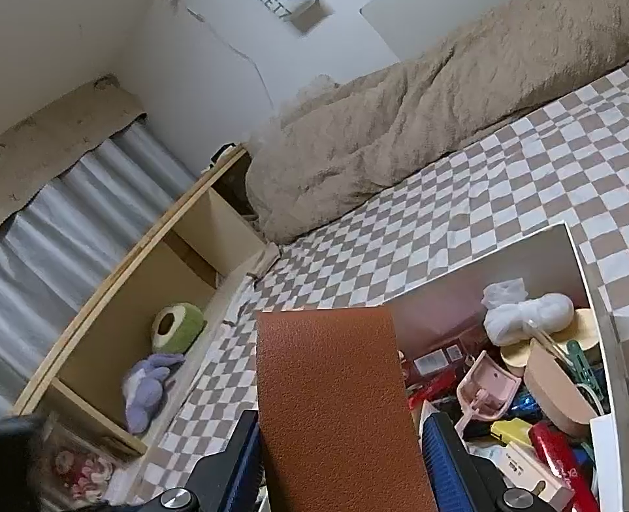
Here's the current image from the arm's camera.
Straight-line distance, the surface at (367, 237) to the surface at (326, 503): 78.1 cm.
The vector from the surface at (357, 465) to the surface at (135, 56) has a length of 162.2 cm.
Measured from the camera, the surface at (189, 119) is 142.2 cm away.
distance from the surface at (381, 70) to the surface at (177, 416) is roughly 101.5 cm
